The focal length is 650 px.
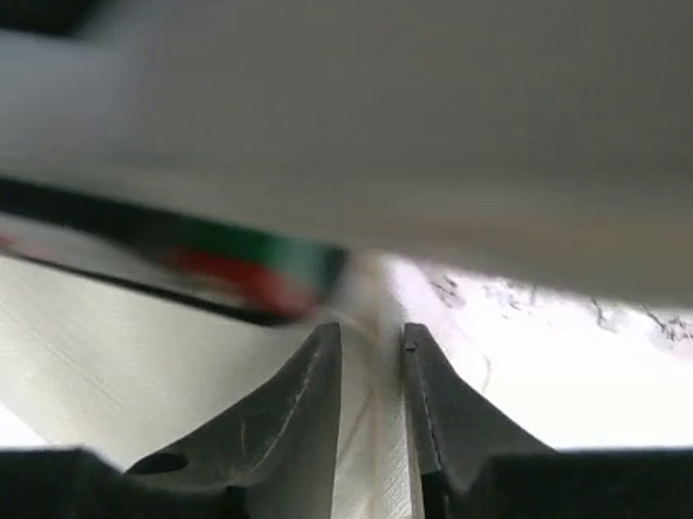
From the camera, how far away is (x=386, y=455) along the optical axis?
0.171m

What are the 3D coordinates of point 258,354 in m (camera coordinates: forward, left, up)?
(0.165, 0.022, -0.024)

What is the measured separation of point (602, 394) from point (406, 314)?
0.234 ft

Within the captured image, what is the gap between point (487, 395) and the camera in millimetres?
189

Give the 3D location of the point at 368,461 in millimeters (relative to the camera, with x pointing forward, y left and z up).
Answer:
(171, -6, -53)

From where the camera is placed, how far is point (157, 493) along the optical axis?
0.144 ft

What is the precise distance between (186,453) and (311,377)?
3.3 cm

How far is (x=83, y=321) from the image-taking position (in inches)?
6.25

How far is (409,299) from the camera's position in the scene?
175mm

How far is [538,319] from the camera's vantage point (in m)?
0.185

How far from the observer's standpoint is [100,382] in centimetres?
16.3

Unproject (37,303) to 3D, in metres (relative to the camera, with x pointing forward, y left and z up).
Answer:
(0.158, 0.072, -0.010)

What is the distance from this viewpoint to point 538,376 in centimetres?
19.0

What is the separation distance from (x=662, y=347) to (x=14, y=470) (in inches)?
7.74

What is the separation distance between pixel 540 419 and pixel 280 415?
4.99 inches

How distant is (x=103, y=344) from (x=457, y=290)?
0.091 meters

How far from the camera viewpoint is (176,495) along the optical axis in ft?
0.148

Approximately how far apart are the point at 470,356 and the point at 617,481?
0.155 meters
